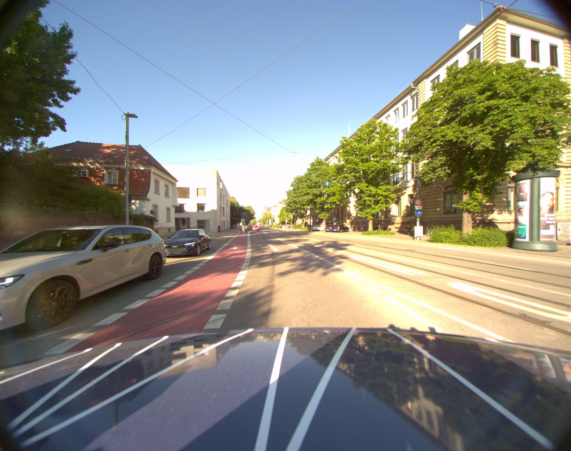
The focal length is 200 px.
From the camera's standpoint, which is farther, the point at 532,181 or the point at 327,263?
the point at 532,181

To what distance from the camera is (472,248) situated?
13.2 metres

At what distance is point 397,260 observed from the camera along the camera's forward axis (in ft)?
29.2

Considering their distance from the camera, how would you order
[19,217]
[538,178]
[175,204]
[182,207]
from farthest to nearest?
[182,207]
[175,204]
[538,178]
[19,217]

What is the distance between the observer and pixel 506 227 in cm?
1733

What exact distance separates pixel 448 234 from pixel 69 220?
24.7m

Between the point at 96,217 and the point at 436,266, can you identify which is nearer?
the point at 436,266

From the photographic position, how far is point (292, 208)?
53747 mm

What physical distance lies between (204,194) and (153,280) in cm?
4141

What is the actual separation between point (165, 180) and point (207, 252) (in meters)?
19.2

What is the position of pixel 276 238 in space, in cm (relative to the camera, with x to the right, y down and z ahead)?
(-116, 125, 2280)

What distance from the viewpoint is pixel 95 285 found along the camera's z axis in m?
4.02

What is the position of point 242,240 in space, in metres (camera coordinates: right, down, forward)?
(-4.72, 1.35, 21.26)

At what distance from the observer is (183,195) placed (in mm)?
49422

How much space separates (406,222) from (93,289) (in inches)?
1211

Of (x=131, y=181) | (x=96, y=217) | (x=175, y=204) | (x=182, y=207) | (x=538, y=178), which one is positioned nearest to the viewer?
(x=538, y=178)

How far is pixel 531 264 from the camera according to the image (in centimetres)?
827

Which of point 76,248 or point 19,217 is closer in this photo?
point 76,248

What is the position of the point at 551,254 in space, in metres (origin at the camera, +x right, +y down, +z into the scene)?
(13.95, 1.40, 10.58)

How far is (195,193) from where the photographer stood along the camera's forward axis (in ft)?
142

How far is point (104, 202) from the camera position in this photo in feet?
47.1

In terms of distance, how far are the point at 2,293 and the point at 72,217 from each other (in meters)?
12.0

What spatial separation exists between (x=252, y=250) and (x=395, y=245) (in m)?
10.6
